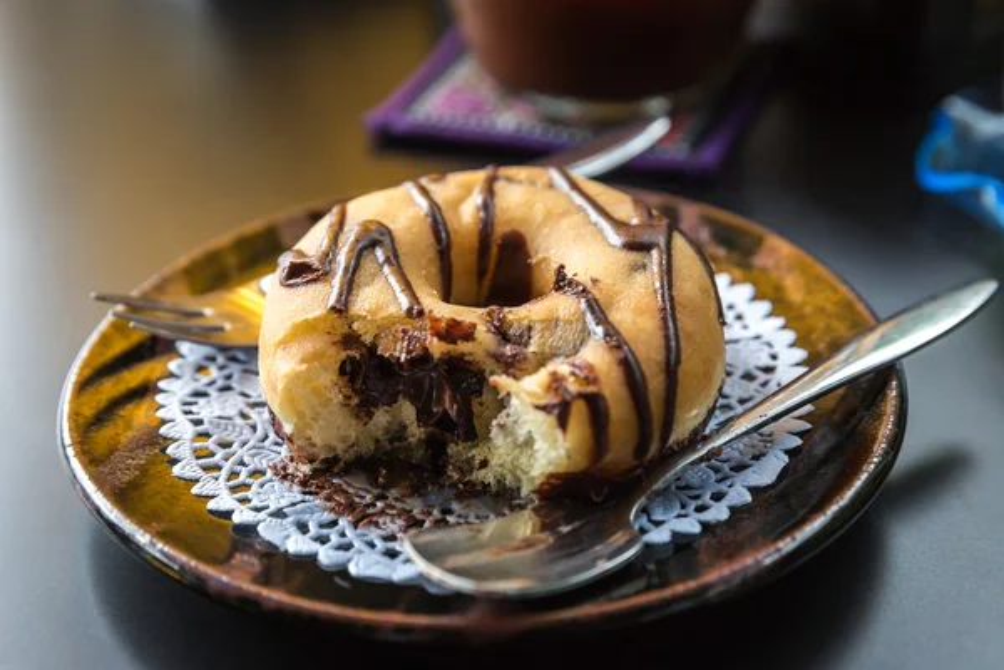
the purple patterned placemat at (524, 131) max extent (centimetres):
11.2
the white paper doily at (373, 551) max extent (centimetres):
12.3
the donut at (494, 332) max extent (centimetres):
9.0
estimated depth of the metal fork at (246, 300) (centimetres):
38.4
